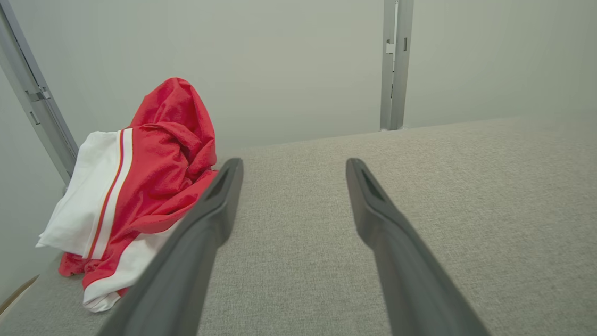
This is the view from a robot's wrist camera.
Is it point <158, 142> or the point at <22, 75> that's farther from the camera? Answer in JSON. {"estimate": "point at <22, 75>"}
What is the distance between the camera and point <97, 161>, in centimetres? Roughly is fine. Answer in JSON. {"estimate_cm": 29}
I'd like the distance from the camera to the garment at <139, 181>. (Unit: centimetres) Roughly is fine. Answer in JSON. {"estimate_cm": 26}
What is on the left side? A crumpled red and white garment
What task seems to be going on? Picking up or folding clothing
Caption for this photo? Gripper above a grey surface beside crumpled fabric
Depth of point <211, 327> from the viewer, in centimetres? Roughly is fine. Answer in JSON. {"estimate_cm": 22}
